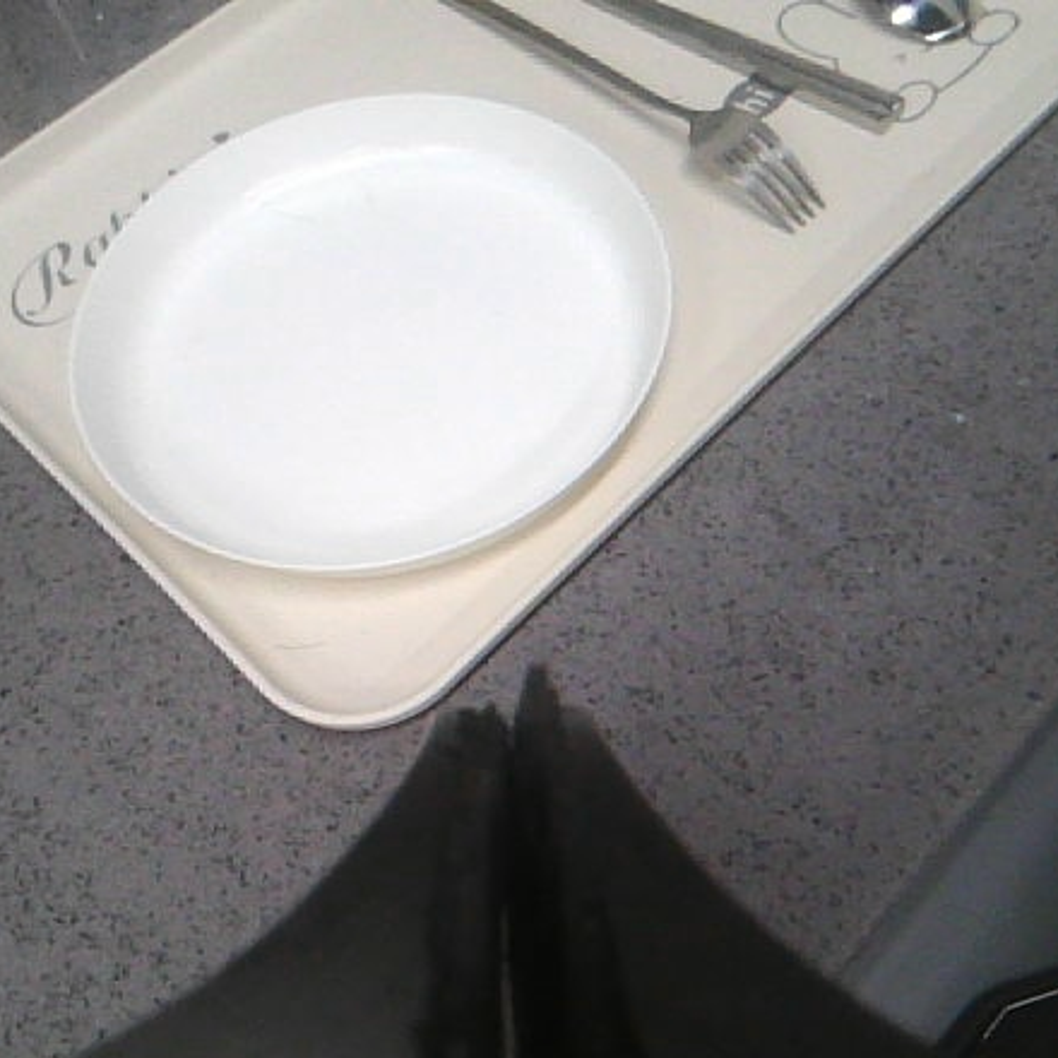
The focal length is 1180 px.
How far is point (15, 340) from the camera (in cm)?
39.4
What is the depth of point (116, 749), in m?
0.316
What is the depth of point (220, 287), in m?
0.392
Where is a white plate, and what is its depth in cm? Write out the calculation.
Location: (378, 325)
Endpoints: (72, 384), (670, 284)
Span in pixels = sqrt((670 - 72)^2 + (384 - 284)^2) = 606 px
True span: about 18.3 cm
Depth = focal length * true span / span in pixels = 1180 * 18.3 / 606 = 35.6 cm
